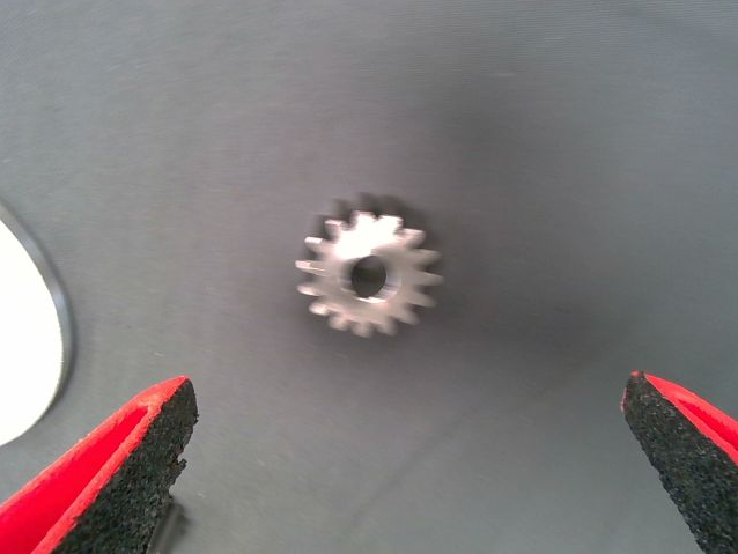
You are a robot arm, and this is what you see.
Q: 10 inches — is the gear near (x=369, y=275) closer than that to the camera?
(A) No
(B) Yes
A: B
Q: What's the z-distance of pixel (x=322, y=229) from the camera?
(A) 1.6 inches
(B) 12.1 inches
(C) 6.2 inches
(D) 3.2 inches
A: C
Q: From this vantage point, how far off is pixel (x=43, y=459)?
(A) 17.9 inches
(B) 11.8 inches
(C) 7.7 inches
(D) 27.4 inches
A: C
Q: Depth to pixel (x=87, y=410), please.
(A) 2.4 inches
(B) 3.5 inches
(C) 5.1 inches
(D) 7.3 inches
A: D
Q: Between pixel (x=514, y=161) and pixel (x=318, y=348), which is at greater depth?
(A) pixel (x=514, y=161)
(B) pixel (x=318, y=348)
A: B
Q: Quick check: how far is the gear near (x=369, y=275) from pixel (x=514, y=161)?
(A) 3.5 inches
(B) 2.5 inches
A: B
Q: Is pixel (x=472, y=119) less than 8.8 inches from the camera?
(A) No
(B) Yes
A: B
Q: From the camera, how far is pixel (x=506, y=108)?
(A) 5.7 inches
(B) 8.5 inches
A: A
